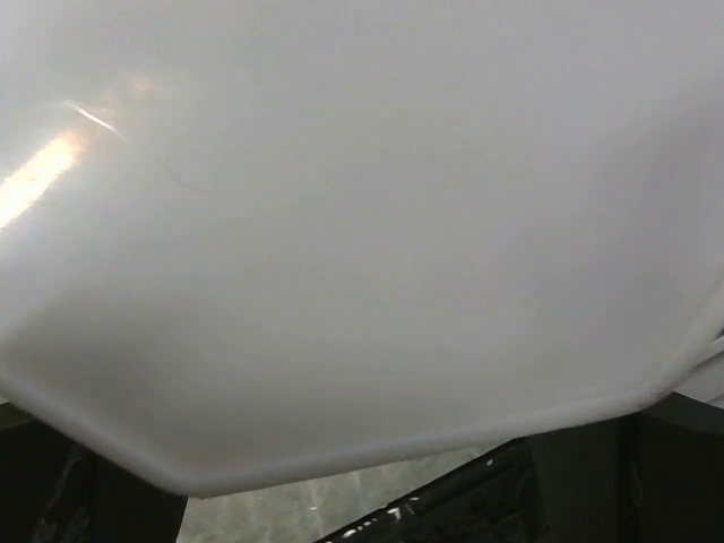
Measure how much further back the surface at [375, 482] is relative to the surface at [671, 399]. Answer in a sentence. The surface at [375, 482] sits 29.3 cm further back.
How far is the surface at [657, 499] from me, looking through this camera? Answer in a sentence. It's 6.7 cm away.
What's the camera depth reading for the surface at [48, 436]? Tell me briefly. About 7.6 cm.
